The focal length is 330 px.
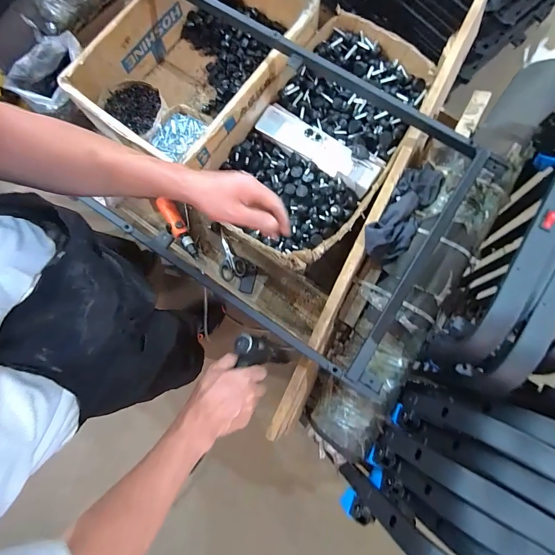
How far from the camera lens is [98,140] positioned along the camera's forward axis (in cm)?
40.5

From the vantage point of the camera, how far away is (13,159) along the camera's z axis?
37.0 centimetres

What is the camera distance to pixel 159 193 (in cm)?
44.2

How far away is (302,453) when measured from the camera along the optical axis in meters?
1.432

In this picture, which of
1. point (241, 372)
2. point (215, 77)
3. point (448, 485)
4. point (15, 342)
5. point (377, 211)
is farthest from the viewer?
point (215, 77)

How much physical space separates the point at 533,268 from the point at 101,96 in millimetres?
921

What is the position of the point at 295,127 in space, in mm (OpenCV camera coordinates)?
(42, -365, 756)

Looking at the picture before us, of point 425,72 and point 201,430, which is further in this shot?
point 425,72

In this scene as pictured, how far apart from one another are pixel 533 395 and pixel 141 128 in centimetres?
88.1

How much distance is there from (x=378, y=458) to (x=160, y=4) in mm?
1048

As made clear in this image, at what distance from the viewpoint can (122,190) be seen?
0.436 metres

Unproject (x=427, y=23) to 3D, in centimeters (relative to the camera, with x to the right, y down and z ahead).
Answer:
(55.9, -95.8, 114.8)

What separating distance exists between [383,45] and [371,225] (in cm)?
49.0

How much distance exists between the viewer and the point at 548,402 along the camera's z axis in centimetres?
46.8

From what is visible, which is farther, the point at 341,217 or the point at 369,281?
the point at 341,217

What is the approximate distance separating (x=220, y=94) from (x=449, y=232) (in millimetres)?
649

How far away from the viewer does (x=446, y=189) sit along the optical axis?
64.4cm

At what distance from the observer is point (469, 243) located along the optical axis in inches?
24.24

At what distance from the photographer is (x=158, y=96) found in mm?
761

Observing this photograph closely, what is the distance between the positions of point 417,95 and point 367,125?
0.463 ft

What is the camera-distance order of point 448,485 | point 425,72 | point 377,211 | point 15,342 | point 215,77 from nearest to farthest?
point 15,342 → point 448,485 → point 377,211 → point 425,72 → point 215,77

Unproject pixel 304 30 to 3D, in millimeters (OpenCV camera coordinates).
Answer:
(59, -558, 682)

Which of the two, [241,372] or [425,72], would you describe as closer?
[241,372]
